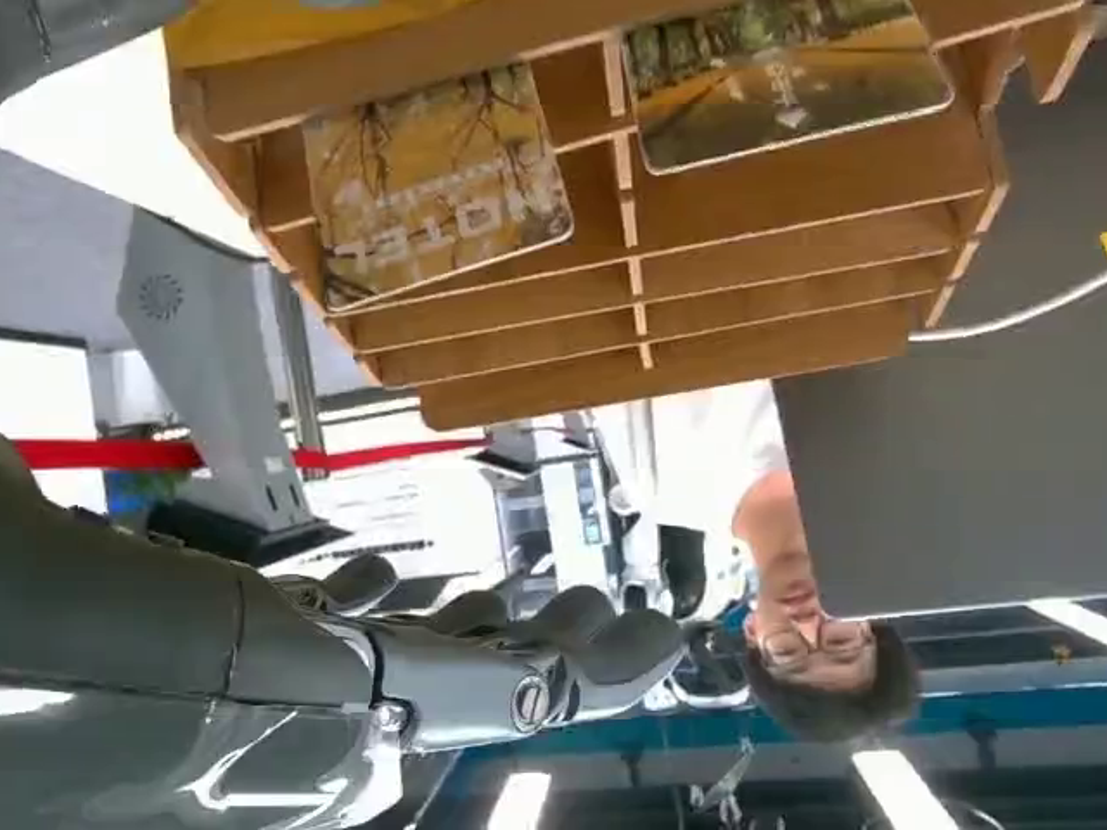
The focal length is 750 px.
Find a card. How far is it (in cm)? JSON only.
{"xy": [761, 76], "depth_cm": 14.5}
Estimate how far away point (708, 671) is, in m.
2.096
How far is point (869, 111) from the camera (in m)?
0.139
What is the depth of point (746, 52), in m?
0.147
